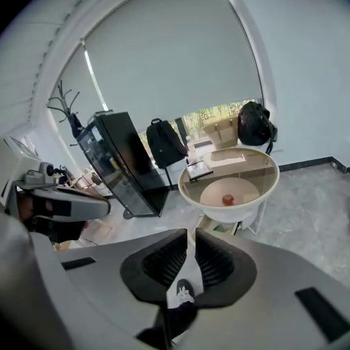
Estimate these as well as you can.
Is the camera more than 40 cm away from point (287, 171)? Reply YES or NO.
YES
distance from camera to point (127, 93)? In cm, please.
Approximately 109.3 cm.
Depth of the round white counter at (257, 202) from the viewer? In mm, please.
Estimated at 365 mm.
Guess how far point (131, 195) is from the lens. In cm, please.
About 108.4 cm from the camera.
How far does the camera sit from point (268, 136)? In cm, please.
Close to 71.3 cm.
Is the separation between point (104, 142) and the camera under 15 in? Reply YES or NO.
NO
